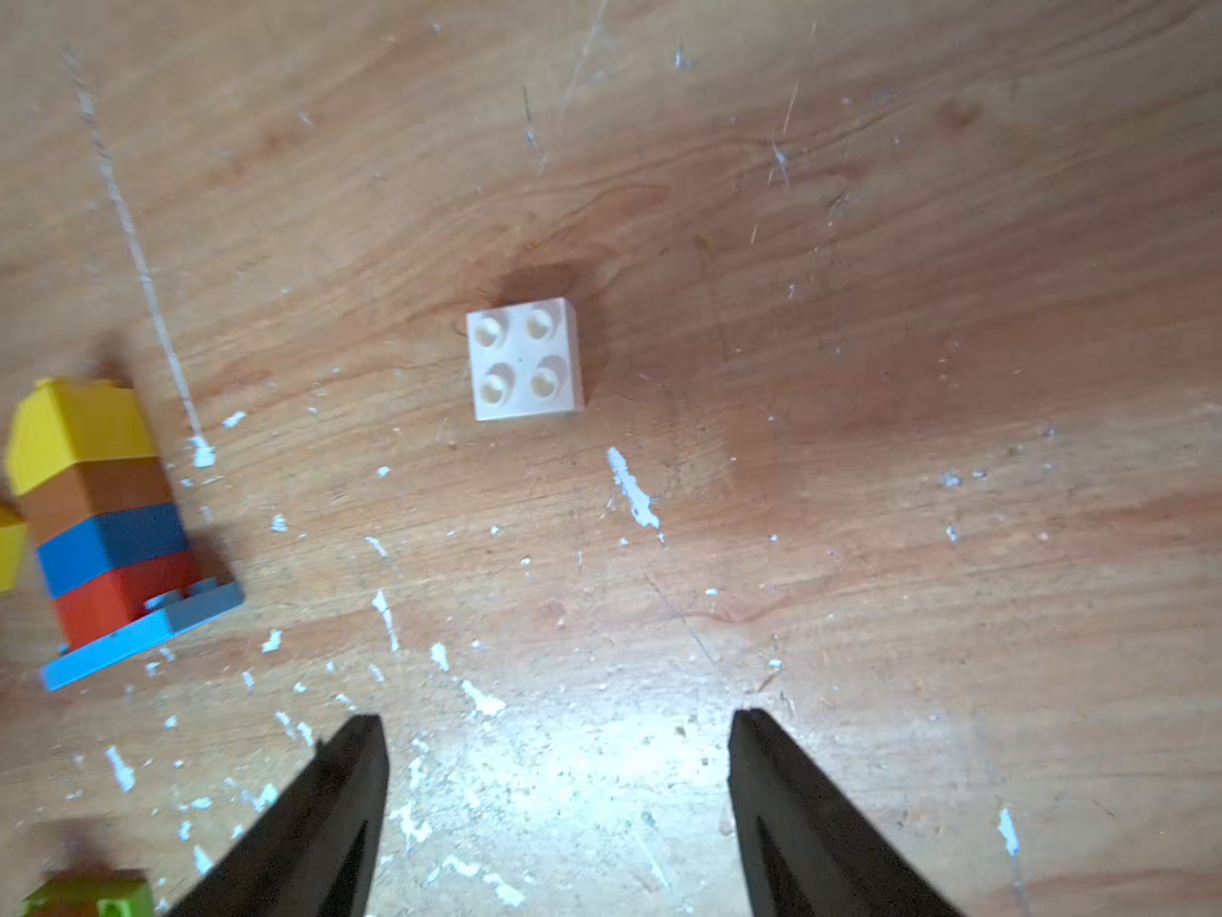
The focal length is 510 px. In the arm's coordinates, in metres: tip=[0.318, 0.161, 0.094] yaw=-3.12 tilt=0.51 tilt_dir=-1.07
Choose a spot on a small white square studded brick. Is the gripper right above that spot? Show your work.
Small white square studded brick: at (523, 338)
Going straight down, the gripper lands at: (619, 604)
Error right in the image ~ -0.027 m
Error up in the image ~ 0.081 m
Image right, in the arm's axes = (cos(yaw), sin(yaw)) = (cos(-3.12), sin(-3.12)) = (-1.000, -0.022)
Image up, in the arm's axes = (-sin(yaw), cos(yaw)) = (0.022, -1.000)
Move = error right * image right + error up * image up = -0.027 * (-1.000, -0.022) + 0.081 * (0.022, -1.000) = (0.029, -0.080) m
New position = tip + move = (0.318, 0.161) + (0.029, -0.080) = (0.347, 0.081) m
Distance to move = sqrt(0.029**2 + (-0.080)**2) = 0.085 m
Lined up (within 0.02 m)? 0.085 >= 0.02, so no
